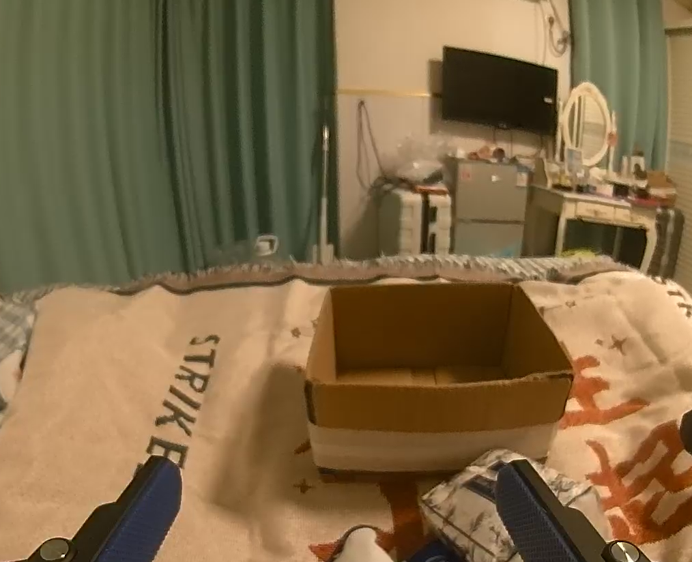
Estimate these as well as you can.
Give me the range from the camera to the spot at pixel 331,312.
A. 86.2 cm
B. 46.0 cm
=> B
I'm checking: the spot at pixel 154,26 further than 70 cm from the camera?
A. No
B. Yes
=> B
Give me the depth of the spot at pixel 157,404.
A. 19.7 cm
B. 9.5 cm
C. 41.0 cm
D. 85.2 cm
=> C
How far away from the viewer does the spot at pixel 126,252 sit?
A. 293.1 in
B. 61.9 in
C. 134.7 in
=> B
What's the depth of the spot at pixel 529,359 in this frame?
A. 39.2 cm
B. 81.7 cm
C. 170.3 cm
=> A
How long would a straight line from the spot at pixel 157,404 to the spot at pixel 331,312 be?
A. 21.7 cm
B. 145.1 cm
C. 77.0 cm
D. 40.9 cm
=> A
